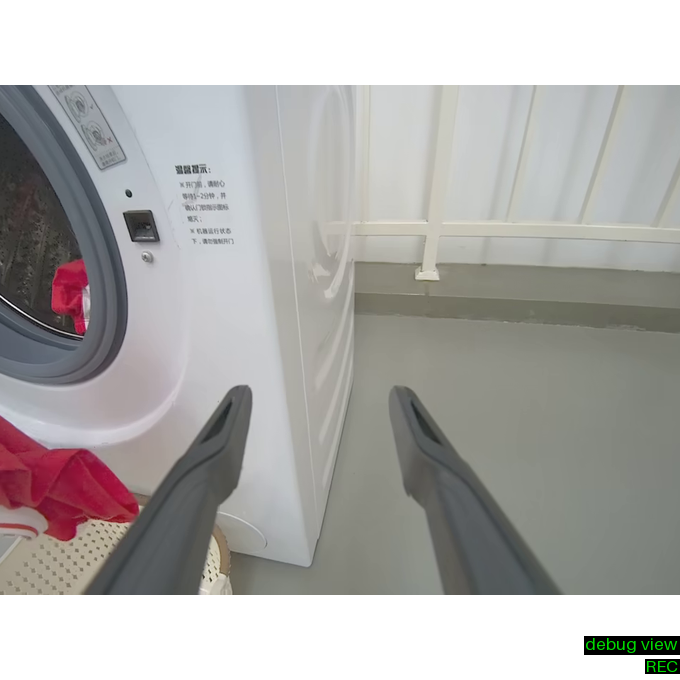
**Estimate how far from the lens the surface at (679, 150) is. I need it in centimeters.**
about 84.6 centimeters

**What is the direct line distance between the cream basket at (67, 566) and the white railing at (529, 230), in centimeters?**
about 117.7 centimeters

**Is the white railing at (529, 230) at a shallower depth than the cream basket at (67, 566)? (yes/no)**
no

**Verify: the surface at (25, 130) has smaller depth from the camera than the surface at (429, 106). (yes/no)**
yes

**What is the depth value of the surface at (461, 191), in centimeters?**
about 96.9 centimeters

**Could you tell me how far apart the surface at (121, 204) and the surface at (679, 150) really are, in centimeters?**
about 120.4 centimeters

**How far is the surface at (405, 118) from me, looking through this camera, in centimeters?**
about 88.0 centimeters

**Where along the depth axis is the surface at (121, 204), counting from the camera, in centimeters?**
about 21.8 centimeters

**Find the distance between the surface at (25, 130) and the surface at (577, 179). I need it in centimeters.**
about 111.5 centimeters

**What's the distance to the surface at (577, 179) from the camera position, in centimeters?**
about 91.3 centimeters

